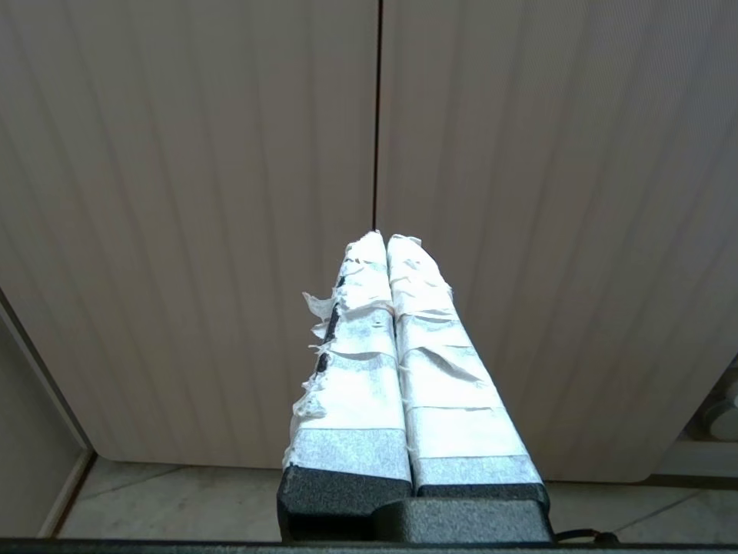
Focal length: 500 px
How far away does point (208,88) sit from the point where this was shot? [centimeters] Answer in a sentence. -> Point (208,88) lies at roughly 38.6 centimeters from the camera.
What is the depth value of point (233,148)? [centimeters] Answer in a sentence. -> Point (233,148) appears at a camera distance of 41.7 centimeters.
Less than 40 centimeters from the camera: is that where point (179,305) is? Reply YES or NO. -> NO
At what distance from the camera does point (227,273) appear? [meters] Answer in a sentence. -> Seen from the camera, point (227,273) lies at a depth of 0.499 meters.
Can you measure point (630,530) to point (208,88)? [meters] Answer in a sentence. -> The Euclidean distance from point (630,530) to point (208,88) measures 0.803 meters.
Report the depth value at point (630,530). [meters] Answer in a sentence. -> From the lens, point (630,530) is about 0.740 meters away.
